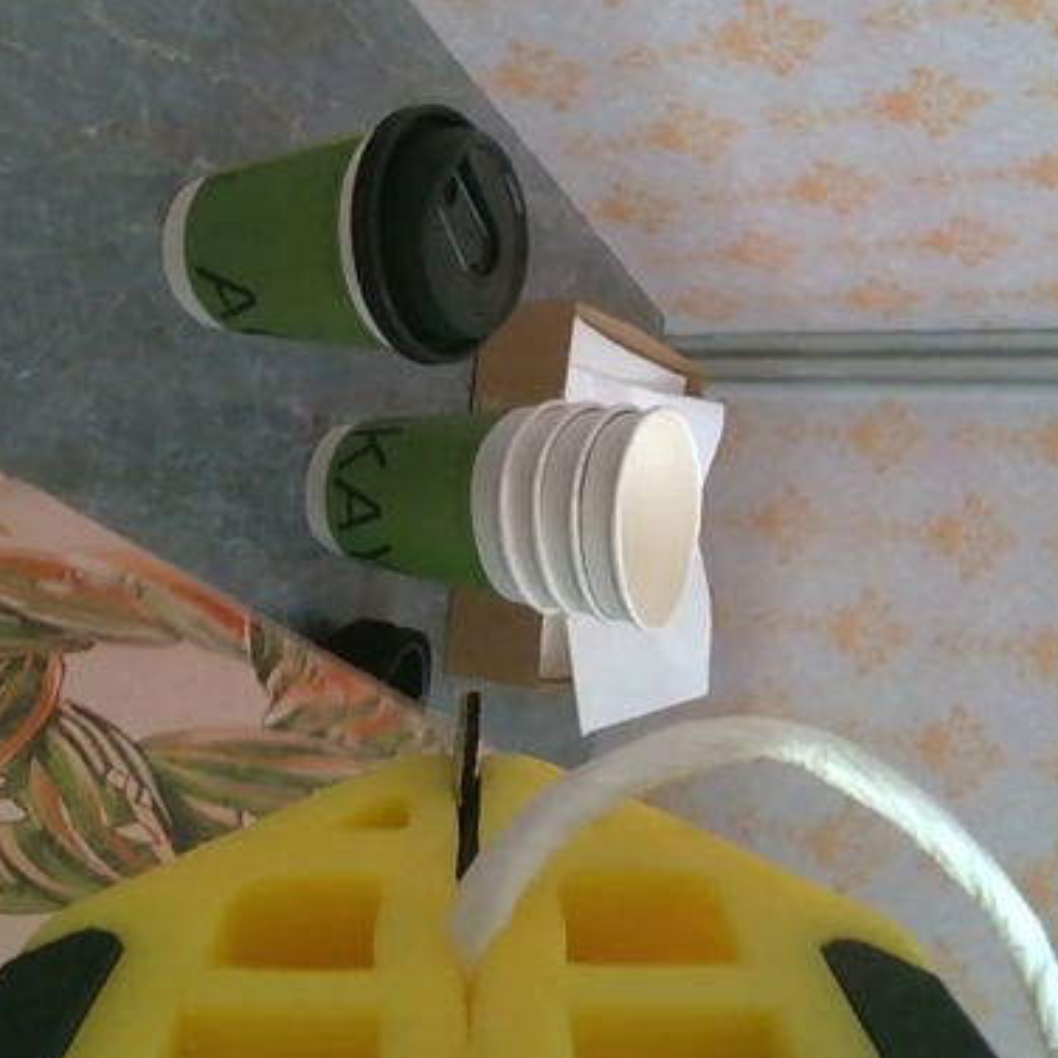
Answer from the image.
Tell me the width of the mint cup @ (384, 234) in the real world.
68 mm.
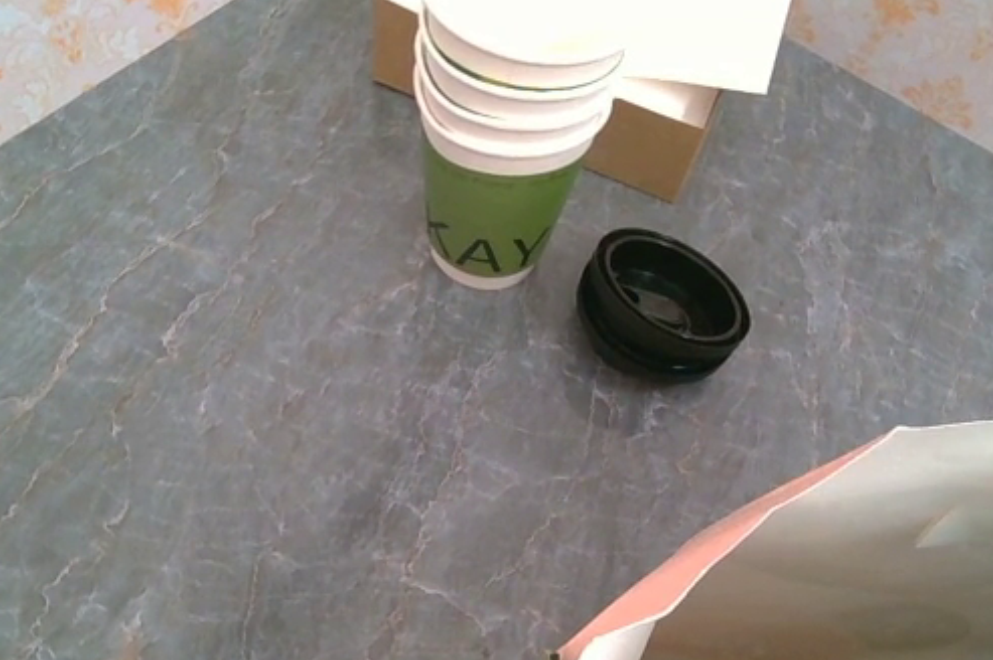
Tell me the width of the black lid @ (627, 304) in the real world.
85 mm.
